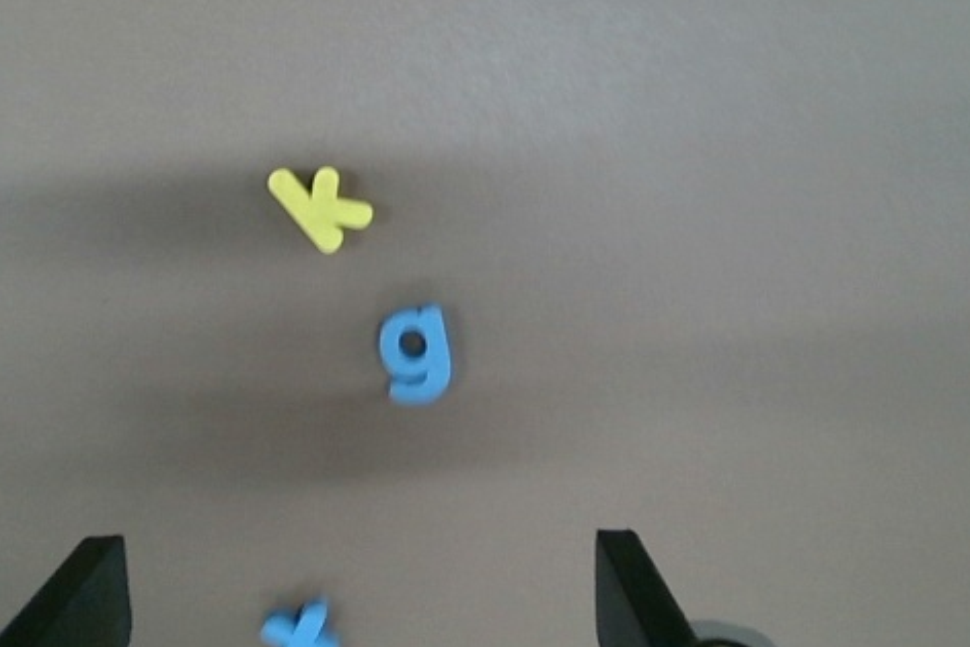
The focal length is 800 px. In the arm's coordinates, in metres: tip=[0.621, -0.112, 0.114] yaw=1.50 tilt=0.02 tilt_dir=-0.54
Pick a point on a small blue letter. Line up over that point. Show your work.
Small blue letter: pixel (420, 370)
Spot straight below the gripper: (383, 380)
Error right in the image: about 0.013 m
Error up in the image: about 0.005 m
Image right, in the arm's axes = (cos(yaw), sin(yaw)) = (cos(1.50), sin(1.50)) = (0.071, 0.997)
Image up, in the arm's axes = (-sin(yaw), cos(yaw)) = (-0.997, 0.071)
Move = error right * image right + error up * image up = 0.013 * (0.071, 0.997) + 0.005 * (-0.997, 0.071) = (-0.004, 0.013) m
New position = tip + move = (0.621, -0.112) + (-0.004, 0.013) = (0.617, -0.099) m
Length of the move = sqrt((-0.004)^2 + 0.013^2) = 0.014 m
Lined up already (within 0.02 m)? 0.014 < 0.02, so yes
